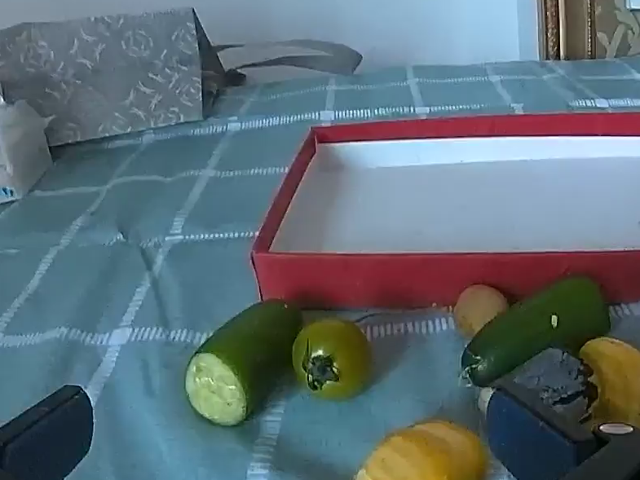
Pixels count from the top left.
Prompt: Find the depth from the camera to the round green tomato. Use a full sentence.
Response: The round green tomato lies at roughly 243 mm from the camera.

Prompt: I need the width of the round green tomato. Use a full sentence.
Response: The estimated width of the round green tomato is 33 mm.

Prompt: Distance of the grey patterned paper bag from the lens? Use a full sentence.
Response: The z-distance from the camera to the grey patterned paper bag is 592 mm.

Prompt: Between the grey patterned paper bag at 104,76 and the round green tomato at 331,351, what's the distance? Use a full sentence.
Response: The 3D distance between the grey patterned paper bag at 104,76 and the round green tomato at 331,351 comes to 461 mm.

